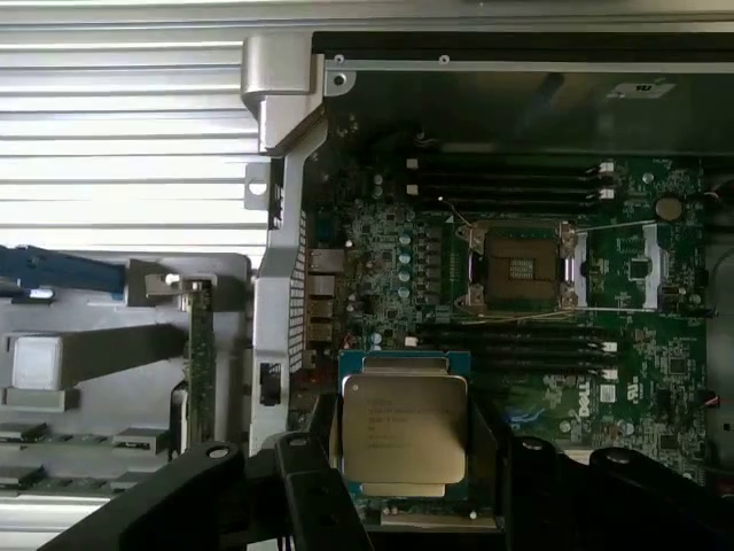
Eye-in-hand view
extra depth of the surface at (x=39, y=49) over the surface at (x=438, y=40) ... 19 centimetres
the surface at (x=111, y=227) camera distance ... 39 centimetres
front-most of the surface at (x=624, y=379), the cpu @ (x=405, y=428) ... the cpu @ (x=405, y=428)
